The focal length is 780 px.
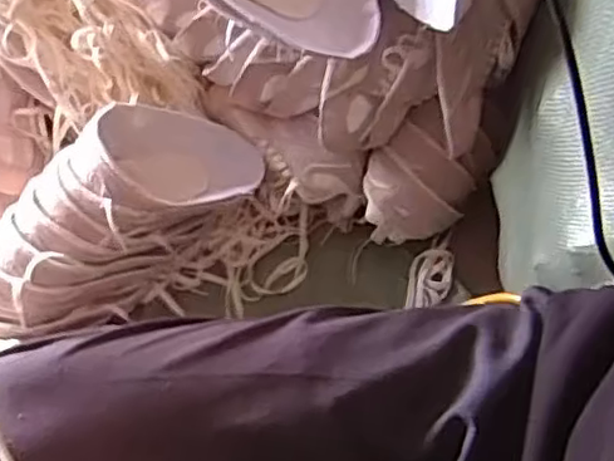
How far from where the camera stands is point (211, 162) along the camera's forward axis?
3.323ft

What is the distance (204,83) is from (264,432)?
2.229ft

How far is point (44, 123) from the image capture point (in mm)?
1095

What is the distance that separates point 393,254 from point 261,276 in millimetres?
181

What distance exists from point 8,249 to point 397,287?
19.34 inches

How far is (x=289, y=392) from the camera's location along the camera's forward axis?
43.4cm

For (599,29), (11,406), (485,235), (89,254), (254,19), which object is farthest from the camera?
(485,235)

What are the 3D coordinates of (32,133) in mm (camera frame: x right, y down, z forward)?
(-376, -132, 1087)

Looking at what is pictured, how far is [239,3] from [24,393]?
20.38 inches

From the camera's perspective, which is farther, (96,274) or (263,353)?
(96,274)

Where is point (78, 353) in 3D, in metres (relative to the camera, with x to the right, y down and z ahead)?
(-0.127, 0.068, 0.437)

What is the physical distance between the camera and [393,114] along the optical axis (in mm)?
976

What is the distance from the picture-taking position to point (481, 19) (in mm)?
867

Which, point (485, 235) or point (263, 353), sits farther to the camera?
point (485, 235)

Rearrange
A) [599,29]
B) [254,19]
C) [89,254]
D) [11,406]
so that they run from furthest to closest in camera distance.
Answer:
[89,254] → [254,19] → [599,29] → [11,406]

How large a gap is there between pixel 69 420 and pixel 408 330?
0.20 m

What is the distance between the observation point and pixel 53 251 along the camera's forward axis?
2.982 feet

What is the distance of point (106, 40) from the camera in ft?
3.31

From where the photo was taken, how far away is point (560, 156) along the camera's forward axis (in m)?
0.69

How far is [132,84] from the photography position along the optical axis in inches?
40.29

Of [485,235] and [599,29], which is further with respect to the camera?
[485,235]

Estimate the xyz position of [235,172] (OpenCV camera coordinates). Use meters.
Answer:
(-0.092, -0.075, 1.014)

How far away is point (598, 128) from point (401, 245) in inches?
16.69
